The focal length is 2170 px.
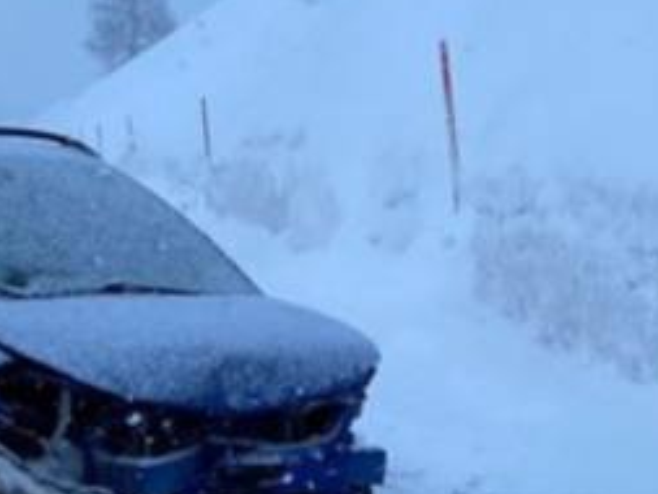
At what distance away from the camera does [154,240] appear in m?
8.37

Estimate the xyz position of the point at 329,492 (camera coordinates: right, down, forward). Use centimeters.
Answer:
(0, 82, 725)

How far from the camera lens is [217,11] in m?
58.8

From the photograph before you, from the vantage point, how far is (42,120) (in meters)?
71.4

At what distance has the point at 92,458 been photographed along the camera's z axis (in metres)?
6.79

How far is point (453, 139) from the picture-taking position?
17.3 meters

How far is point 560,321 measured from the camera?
1301 centimetres

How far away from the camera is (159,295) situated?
7.81m

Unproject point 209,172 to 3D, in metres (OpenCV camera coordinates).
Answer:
(-1.65, -1.02, 29.93)

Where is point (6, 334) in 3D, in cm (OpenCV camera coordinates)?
(-104, 28, 696)

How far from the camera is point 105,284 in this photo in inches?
307

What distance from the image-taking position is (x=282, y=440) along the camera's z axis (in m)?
7.15
